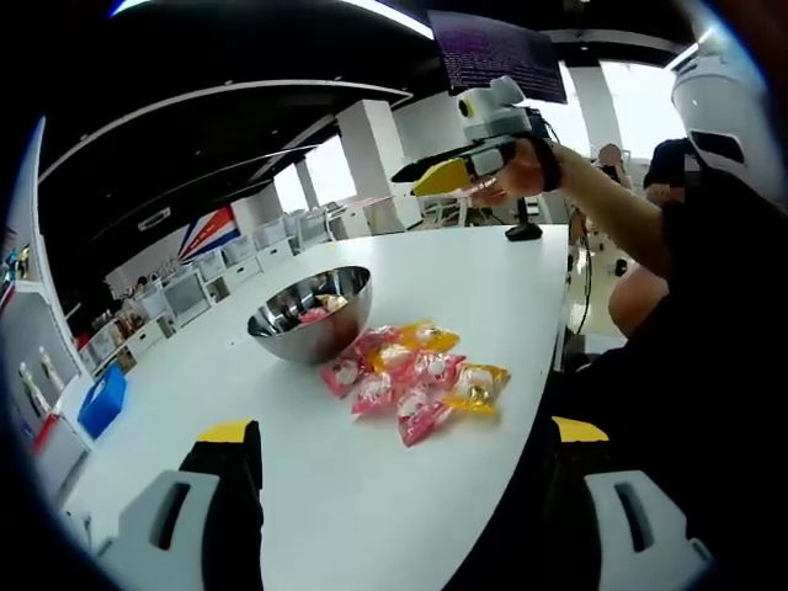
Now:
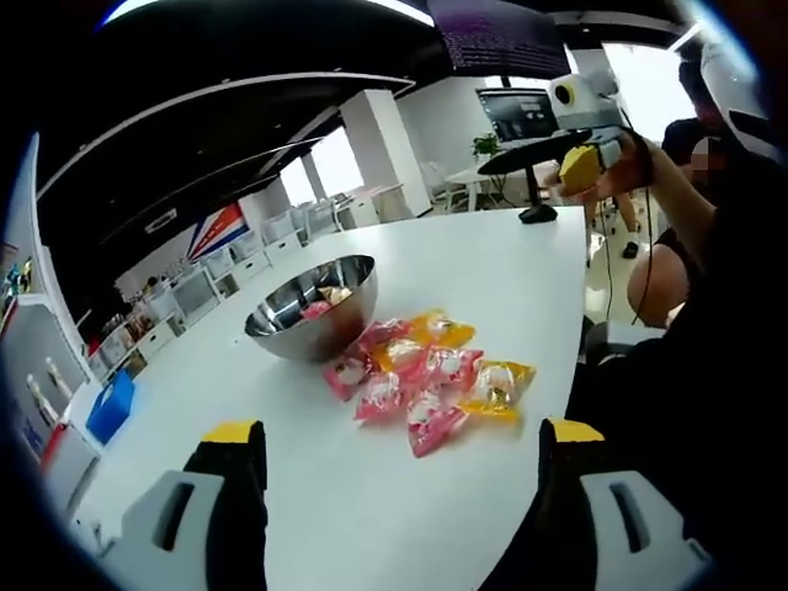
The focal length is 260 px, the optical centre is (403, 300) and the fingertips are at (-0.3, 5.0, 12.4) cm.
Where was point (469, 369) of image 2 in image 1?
[453, 371]
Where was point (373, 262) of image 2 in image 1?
[369, 274]
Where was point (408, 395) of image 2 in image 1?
[399, 392]
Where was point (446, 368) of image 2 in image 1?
[432, 370]
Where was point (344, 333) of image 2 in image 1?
[341, 337]
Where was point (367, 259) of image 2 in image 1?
[362, 270]
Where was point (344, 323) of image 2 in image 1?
[341, 329]
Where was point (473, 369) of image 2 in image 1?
[456, 371]
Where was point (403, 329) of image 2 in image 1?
[394, 335]
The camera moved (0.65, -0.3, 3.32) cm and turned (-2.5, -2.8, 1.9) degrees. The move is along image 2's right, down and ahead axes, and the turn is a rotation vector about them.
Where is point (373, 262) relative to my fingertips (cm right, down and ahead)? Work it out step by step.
Same point in image 1: (369, 274)
Lens distortion: small
Without the rotation = (369, 274) rotated by (2.5, 2.8, -1.9) degrees = (381, 264)
Shift in x = 381 - 373 = 8 px, too small to triangulate
Estimated depth ≈ 33.7 cm
Right of the camera = (x - centre x) × depth / focal length = (373 - 403) × 33.7 / 260 = -3.9 cm
Down from the camera = (y - centre y) × depth / focal length = (262 - 300) × 33.7 / 260 = -4.9 cm
From the fingertips = (right, down, depth) - fingertips = (-3.9, -4.9, 33.7) - (-0.3, 5.0, 12.4) = (-3.6, -9.9, 21.3) cm
Would closing now pinch that exact spot? no
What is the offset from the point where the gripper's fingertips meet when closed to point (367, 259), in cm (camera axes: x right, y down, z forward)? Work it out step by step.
Same point in image 1: (362, 270)
Lens distortion: small
Without the rotation = (362, 270) rotated by (2.5, 2.8, -1.9) degrees = (374, 260)
Shift in x = 374 - 367 = 7 px, too small to triangulate
Estimated depth ≈ 36.0 cm
Right of the camera = (x - centre x) × depth / focal length = (367 - 403) × 36.0 / 260 = -5.0 cm
Down from the camera = (y - centre y) × depth / focal length = (259 - 300) × 36.0 / 260 = -5.7 cm
From the fingertips = (right, down, depth) - fingertips = (-5.0, -5.7, 36.0) - (-0.3, 5.0, 12.4) = (-4.7, -10.7, 23.6) cm
Would closing now pinch that exact spot? no
